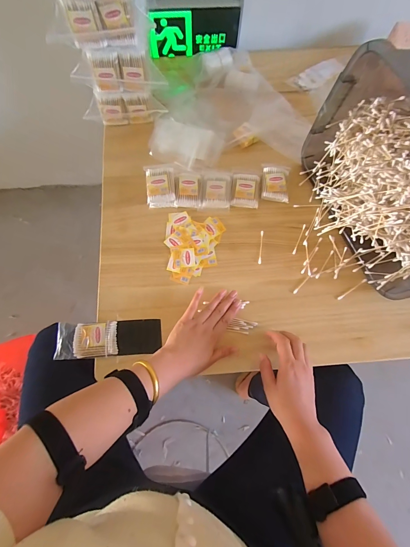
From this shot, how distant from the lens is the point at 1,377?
80.4cm

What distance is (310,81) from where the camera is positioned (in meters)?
0.658

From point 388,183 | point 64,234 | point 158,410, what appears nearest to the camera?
point 388,183

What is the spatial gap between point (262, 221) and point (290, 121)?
0.254 m

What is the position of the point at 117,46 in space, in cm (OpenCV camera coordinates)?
(-16.3, -42.0, 50.9)

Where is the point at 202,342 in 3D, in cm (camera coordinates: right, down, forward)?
(-0.4, 11.8, 46.6)

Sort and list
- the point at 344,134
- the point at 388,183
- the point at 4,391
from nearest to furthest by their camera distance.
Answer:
the point at 388,183 → the point at 344,134 → the point at 4,391

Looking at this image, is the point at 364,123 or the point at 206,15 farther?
the point at 206,15

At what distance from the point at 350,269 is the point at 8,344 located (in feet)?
3.082

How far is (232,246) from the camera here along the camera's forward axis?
0.556m

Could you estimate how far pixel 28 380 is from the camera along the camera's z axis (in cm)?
49.5

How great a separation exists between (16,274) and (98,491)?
0.879 m

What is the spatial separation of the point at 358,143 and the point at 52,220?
105.1 cm

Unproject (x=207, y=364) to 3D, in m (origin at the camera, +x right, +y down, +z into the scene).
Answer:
(0.005, 0.154, 0.463)

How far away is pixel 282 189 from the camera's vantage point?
57.9 cm

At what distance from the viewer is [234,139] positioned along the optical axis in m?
0.608

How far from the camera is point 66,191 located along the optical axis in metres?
1.085

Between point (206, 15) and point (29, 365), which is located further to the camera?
point (206, 15)

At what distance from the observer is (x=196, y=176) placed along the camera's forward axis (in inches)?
22.94

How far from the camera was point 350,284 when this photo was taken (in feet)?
1.715

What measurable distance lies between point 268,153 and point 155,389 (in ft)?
1.727

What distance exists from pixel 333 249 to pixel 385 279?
0.106 m

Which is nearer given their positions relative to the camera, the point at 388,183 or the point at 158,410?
the point at 388,183
